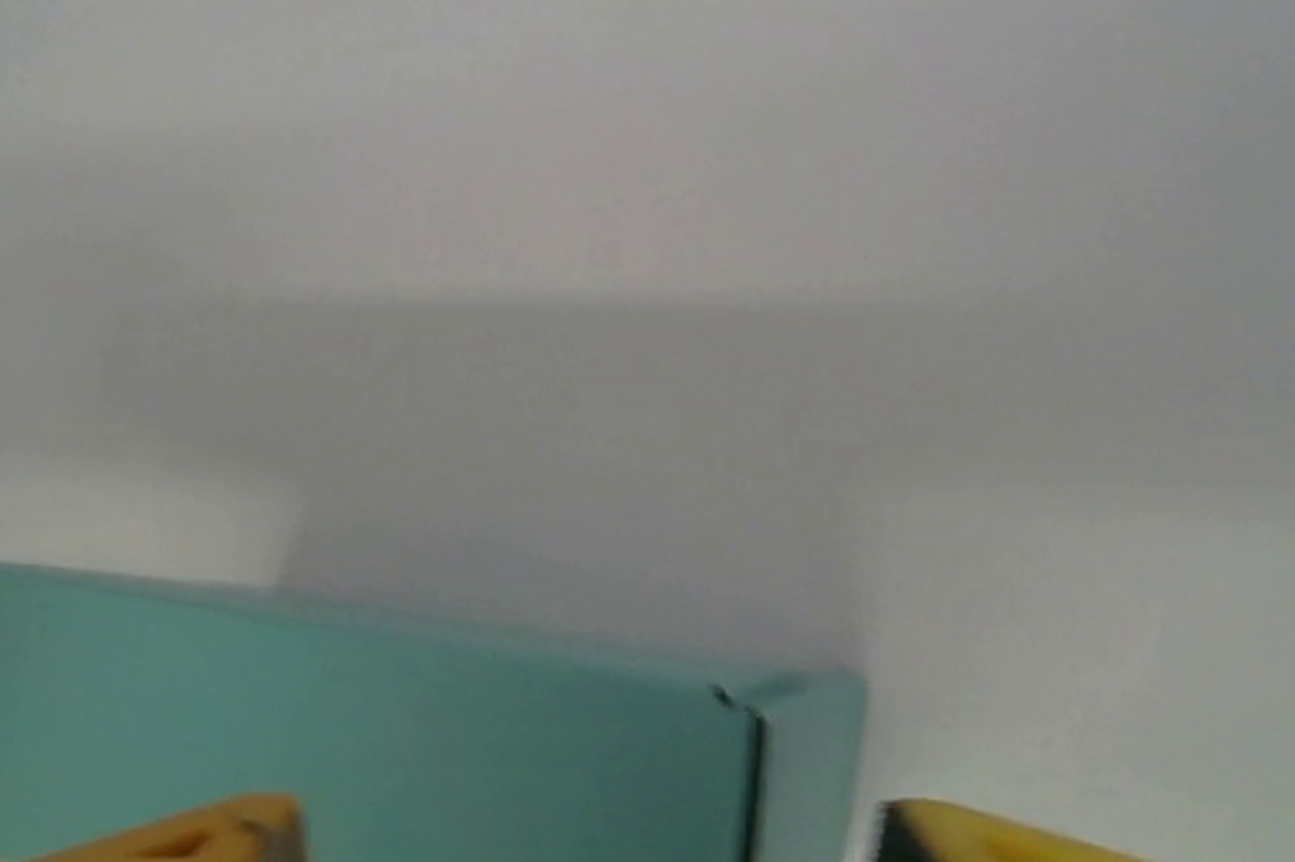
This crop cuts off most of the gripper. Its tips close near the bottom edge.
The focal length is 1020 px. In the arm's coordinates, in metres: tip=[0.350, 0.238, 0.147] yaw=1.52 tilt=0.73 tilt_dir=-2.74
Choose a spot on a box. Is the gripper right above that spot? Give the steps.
Box: pixel (584, 845)
Spot straight below the gripper: (683, 816)
Offset right in the picture ≈ -0.012 m
Offset up in the picture ≈ -0.005 m
Picture right, in the arm's axes = (cos(yaw), sin(yaw)) = (cos(1.52), sin(1.52)) = (0.051, 0.999)
Picture up, in the arm's axes = (-sin(yaw), cos(yaw)) = (-0.999, 0.051)
Move = offset right × picture right + offset up × picture up = -0.012 × (0.051, 0.999) + (-0.005) × (-0.999, 0.051) = (0.004, -0.012) m
Target = tip + move = (0.350, 0.238) + (0.004, -0.012) = (0.354, 0.226) m
Distance to move = √(0.004² + (-0.012)²) = 0.013 m
Lined up (within 0.02 m)? 0.013 < 0.02, so yes
